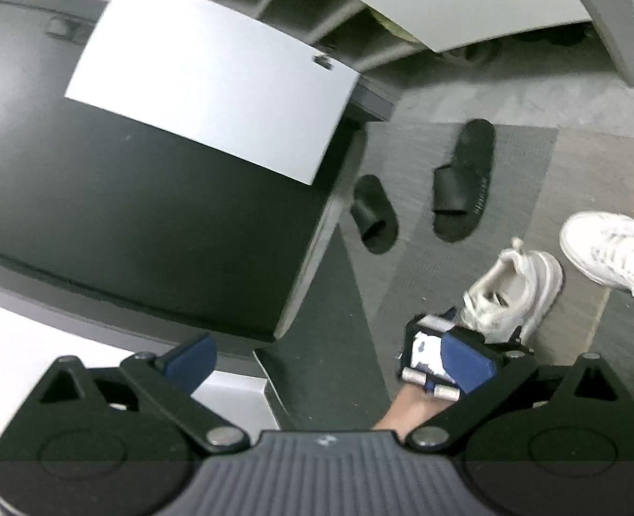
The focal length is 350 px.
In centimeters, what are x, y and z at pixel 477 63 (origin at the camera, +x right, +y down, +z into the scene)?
(41.4, -50.7, 74.6)

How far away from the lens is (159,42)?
0.747 metres

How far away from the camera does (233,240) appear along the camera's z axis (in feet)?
3.937

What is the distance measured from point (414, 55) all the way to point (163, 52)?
785mm

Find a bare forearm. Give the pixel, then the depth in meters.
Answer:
(403, 412), 0.384 meters

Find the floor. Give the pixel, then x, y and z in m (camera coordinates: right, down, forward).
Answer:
(488, 77), at (0.423, -0.451, 0.720)

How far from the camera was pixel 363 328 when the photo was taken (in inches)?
35.20

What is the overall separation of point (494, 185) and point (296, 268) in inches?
32.38

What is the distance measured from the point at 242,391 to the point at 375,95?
1080mm

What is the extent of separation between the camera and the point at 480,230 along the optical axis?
25.64 inches

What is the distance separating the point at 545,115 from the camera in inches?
21.94

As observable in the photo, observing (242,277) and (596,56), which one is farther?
(242,277)

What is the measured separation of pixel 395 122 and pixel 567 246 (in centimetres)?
72.5

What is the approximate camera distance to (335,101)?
0.977 meters

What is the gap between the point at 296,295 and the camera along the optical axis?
1.288 metres

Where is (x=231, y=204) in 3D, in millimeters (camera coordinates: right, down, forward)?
(-291, -180, 1163)

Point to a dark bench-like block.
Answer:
[125,223]

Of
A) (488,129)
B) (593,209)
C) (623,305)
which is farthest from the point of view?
(488,129)

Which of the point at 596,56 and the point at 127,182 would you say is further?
the point at 127,182

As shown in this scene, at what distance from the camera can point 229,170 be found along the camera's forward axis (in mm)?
1130

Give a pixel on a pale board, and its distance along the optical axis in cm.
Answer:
(209, 96), 85.1 cm
